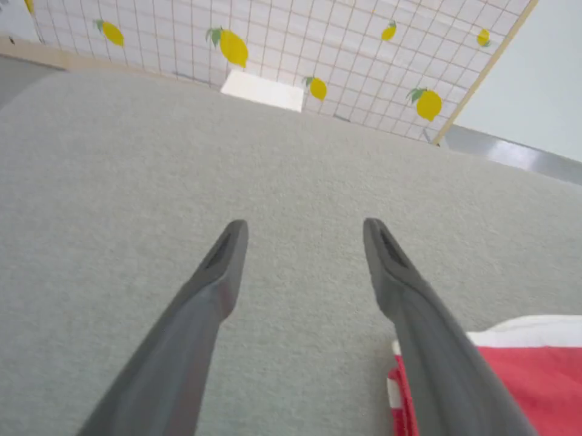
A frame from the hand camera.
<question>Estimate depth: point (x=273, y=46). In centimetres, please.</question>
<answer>That's 79.1 cm.</answer>
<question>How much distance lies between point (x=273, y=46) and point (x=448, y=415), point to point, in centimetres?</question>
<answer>Estimated: 89.5 cm.</answer>
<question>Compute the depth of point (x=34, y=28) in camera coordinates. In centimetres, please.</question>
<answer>The depth is 80.1 cm.</answer>
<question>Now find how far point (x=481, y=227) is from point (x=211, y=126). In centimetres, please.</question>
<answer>It's about 32.8 cm.</answer>
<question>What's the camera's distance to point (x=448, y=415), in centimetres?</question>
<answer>Depth: 6.1 cm.</answer>
